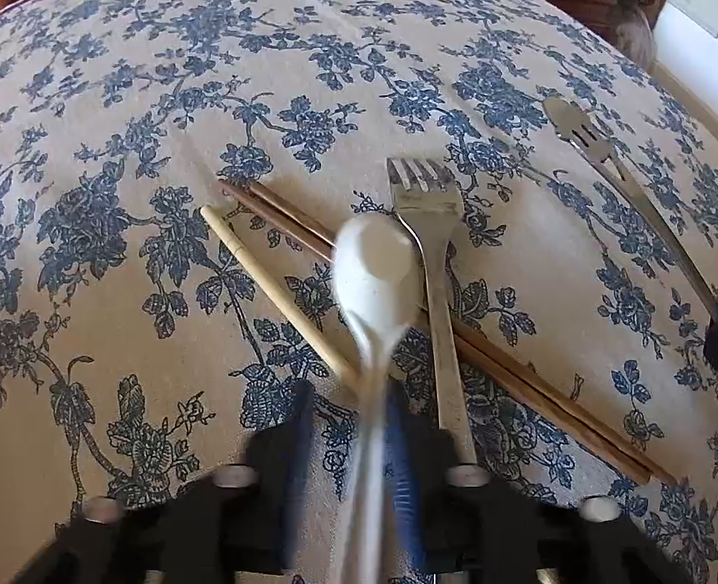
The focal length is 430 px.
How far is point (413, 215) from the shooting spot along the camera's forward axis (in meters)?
0.155

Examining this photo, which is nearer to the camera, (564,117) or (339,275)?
(564,117)

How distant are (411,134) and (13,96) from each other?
286mm

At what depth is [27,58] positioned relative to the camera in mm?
246

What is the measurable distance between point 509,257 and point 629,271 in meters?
0.063

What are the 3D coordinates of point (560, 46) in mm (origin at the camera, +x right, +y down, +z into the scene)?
(163, -195, 280)

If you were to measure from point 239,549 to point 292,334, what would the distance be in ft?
0.292

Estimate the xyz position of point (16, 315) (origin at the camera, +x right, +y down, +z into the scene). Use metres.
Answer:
(-0.142, 0.010, 0.139)

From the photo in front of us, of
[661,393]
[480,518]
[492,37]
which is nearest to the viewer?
[480,518]

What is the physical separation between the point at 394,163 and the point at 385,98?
0.189 ft

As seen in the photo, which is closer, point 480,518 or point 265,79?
point 480,518

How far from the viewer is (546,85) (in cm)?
24.3

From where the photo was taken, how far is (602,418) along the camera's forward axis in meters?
0.137

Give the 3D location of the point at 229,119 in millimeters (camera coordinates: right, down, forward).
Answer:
(-66, -87, 201)

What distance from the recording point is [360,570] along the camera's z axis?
0.359 feet

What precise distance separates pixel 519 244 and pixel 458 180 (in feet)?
0.134

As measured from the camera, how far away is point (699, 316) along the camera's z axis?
16.2 centimetres

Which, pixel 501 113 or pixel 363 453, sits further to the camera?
pixel 501 113

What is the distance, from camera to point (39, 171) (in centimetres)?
17.9

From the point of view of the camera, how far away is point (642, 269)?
17.3 cm

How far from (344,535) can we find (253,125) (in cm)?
18.3

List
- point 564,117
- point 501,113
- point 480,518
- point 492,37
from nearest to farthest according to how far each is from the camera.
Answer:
point 480,518, point 564,117, point 501,113, point 492,37

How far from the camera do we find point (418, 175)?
0.563 feet
